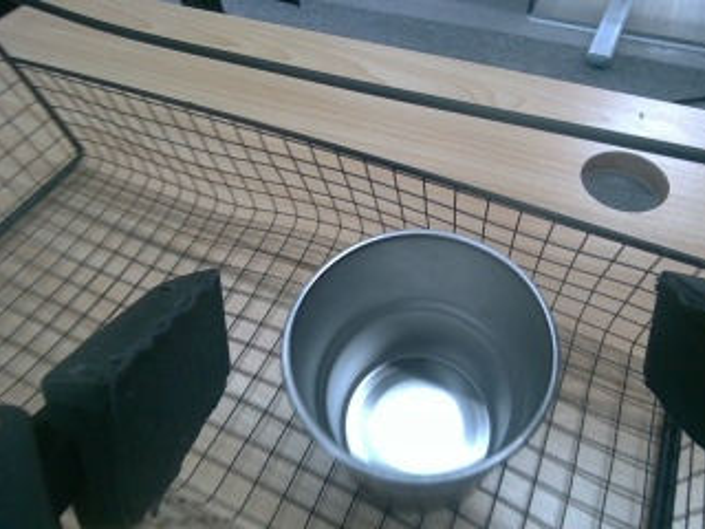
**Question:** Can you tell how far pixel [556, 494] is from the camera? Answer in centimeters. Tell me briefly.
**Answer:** It's about 18.1cm away.

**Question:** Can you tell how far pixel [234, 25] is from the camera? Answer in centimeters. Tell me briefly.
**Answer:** It's about 42.2cm away.

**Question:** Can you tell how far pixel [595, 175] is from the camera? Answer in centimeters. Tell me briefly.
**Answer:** It's about 29.2cm away.

